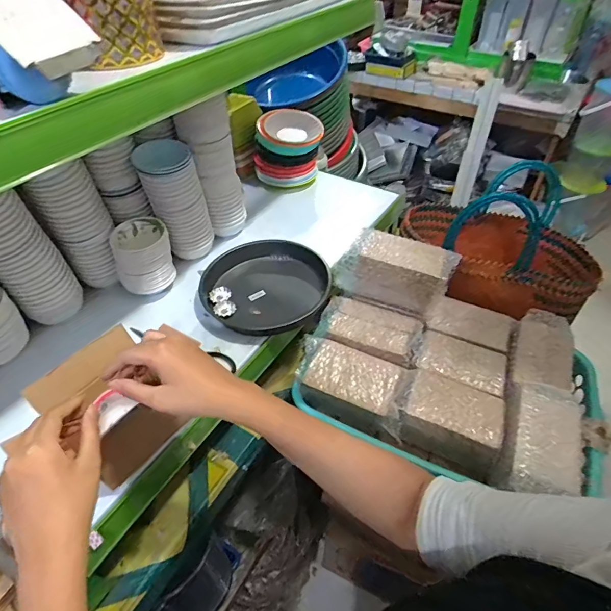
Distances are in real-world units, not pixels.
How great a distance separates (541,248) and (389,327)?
472 mm

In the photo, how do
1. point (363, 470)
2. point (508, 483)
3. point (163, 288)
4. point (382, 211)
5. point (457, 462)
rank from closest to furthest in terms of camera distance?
point (363, 470) → point (508, 483) → point (457, 462) → point (163, 288) → point (382, 211)

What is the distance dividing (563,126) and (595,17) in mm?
700

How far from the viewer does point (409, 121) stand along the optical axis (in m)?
2.306

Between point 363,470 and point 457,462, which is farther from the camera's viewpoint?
point 457,462

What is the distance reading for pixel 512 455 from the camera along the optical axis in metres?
0.535

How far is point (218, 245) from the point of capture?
82.2cm

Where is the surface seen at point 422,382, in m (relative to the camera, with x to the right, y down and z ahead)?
(0.177, 0.117, 0.616)

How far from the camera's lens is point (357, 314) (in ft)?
2.244

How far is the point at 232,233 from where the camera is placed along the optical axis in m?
0.818

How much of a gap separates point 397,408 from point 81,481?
0.403 metres

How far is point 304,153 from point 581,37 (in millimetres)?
2109

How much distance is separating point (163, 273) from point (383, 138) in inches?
78.85

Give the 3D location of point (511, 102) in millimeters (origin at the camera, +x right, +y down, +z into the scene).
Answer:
(941, -929, 1858)

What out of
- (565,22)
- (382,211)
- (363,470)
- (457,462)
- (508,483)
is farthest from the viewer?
(565,22)

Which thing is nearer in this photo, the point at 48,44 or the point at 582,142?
the point at 48,44

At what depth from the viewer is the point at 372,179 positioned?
230.8 centimetres

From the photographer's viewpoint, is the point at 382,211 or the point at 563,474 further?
the point at 382,211

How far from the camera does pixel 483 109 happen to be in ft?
2.880

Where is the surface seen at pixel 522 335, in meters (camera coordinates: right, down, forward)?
(0.359, 0.049, 0.672)

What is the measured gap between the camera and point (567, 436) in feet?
1.825

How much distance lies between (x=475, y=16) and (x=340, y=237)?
174.8 cm

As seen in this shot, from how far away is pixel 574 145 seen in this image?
1951 mm
